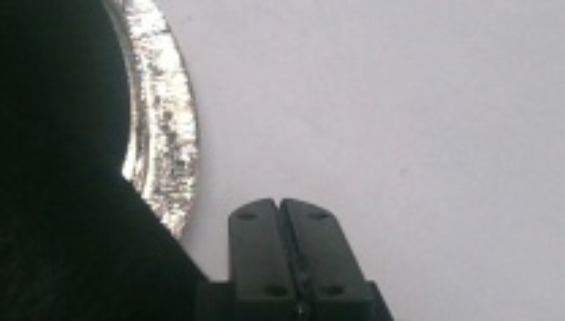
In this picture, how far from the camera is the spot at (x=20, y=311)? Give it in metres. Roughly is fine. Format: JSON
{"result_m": 0.09}
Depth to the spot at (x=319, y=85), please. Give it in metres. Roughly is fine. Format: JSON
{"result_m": 0.17}
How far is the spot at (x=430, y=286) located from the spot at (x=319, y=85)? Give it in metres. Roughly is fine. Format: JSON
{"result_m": 0.06}
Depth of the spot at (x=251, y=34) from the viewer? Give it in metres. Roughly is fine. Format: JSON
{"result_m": 0.17}
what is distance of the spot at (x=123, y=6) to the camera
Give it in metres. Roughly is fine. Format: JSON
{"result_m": 0.16}
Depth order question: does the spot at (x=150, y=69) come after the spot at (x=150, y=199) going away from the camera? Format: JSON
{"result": true}
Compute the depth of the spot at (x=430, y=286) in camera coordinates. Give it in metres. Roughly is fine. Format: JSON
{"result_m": 0.14}
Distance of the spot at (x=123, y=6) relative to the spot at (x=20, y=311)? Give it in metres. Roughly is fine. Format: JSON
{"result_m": 0.09}
